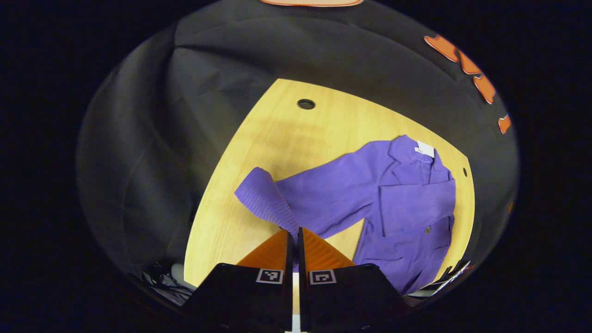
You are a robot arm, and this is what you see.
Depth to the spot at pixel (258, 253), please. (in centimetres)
~9.0 centimetres
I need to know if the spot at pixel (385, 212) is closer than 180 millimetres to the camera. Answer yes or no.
no
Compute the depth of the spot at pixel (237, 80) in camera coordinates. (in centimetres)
~48.7 centimetres
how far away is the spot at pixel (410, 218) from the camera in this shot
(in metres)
~0.298 metres
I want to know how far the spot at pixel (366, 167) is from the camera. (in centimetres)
~36.3 centimetres
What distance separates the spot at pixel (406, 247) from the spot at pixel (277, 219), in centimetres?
~38.2 centimetres
